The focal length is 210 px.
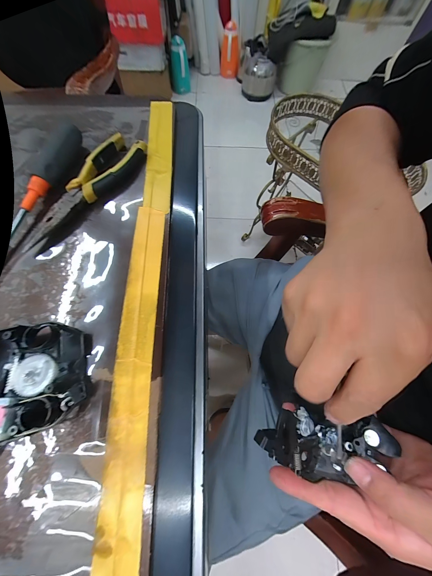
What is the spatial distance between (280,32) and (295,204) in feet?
8.15

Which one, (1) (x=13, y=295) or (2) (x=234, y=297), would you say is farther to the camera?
(2) (x=234, y=297)

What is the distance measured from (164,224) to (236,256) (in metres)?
0.98

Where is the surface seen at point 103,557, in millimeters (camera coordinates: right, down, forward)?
(-82, 196, 155)

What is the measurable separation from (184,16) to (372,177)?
275.8 cm

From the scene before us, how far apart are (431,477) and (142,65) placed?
261.3 cm

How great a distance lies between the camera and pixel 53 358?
19.0 cm

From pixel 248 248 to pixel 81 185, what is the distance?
1019mm

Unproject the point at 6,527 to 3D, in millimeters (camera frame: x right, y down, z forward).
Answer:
(-158, 181, 161)

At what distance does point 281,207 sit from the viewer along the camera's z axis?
40.6 cm

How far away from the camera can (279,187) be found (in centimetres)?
94.9

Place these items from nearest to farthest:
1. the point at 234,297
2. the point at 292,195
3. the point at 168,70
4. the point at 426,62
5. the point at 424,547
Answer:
the point at 424,547 → the point at 426,62 → the point at 234,297 → the point at 292,195 → the point at 168,70

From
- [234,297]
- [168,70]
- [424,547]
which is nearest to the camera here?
[424,547]

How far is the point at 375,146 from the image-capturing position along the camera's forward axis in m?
0.20

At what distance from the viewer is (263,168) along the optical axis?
154.3 cm

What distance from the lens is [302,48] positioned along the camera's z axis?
5.313 feet

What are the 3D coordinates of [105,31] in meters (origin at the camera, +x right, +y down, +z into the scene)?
(-0.384, -0.886, 0.738)

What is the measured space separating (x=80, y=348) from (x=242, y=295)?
30.3 centimetres

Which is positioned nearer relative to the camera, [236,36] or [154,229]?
[154,229]

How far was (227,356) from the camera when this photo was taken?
97.5 centimetres

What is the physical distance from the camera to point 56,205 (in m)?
0.25

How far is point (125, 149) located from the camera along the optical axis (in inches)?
12.10

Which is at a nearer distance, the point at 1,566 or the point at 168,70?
the point at 1,566
